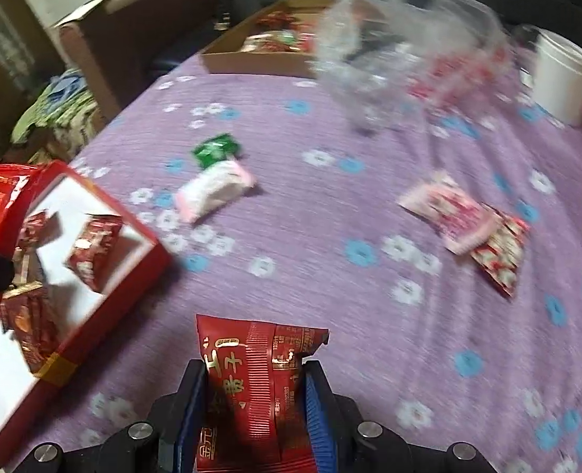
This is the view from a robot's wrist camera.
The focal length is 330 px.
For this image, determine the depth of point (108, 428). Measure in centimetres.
Around 17.0 cm.

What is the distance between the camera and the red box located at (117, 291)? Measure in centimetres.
Roughly 20.5 cm.

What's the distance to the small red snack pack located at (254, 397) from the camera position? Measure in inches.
4.0 in from the camera.

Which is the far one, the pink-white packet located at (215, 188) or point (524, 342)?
That's the pink-white packet located at (215, 188).

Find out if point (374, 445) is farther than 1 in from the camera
Yes.

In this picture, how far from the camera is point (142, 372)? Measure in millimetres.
195 mm or so.

